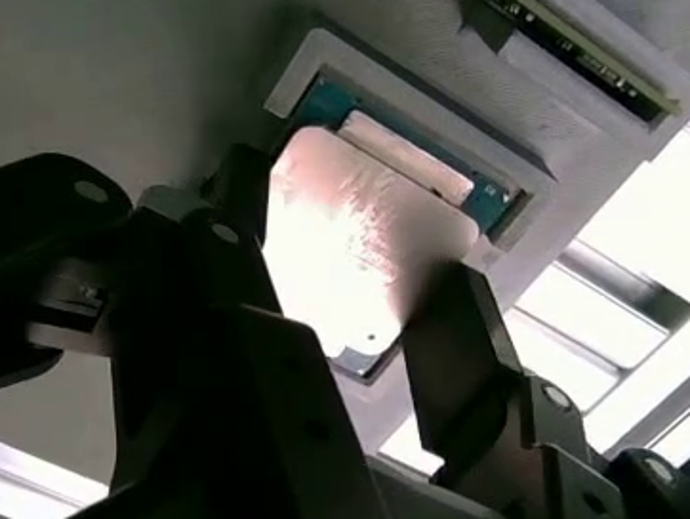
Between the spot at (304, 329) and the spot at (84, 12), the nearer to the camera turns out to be the spot at (304, 329).
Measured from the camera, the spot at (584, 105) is 0.131 m away.
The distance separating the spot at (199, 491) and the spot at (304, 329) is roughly 0.027 m.
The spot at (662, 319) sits 0.191 m from the camera.
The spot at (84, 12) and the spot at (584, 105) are 0.091 m apart.
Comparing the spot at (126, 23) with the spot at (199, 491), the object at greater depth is the spot at (126, 23).
